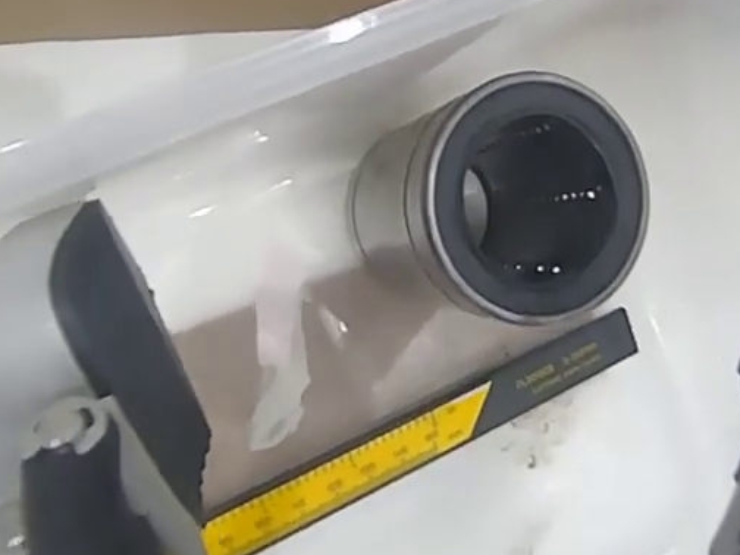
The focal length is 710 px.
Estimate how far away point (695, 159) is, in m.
0.243
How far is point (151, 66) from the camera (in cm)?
17.9
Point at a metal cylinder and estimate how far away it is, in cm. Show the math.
Location: (429, 216)
Edges: (449, 103), (561, 319)
Span in pixels = sqrt((561 - 449)^2 + (319 - 103)^2) = 243 px
True span: about 5.0 cm
Distance from the camera = focal length * true span / span in pixels = 710 * 5.0 / 243 = 14.6 cm
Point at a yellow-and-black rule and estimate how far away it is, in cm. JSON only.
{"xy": [482, 404], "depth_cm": 20.8}
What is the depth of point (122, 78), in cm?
17.7
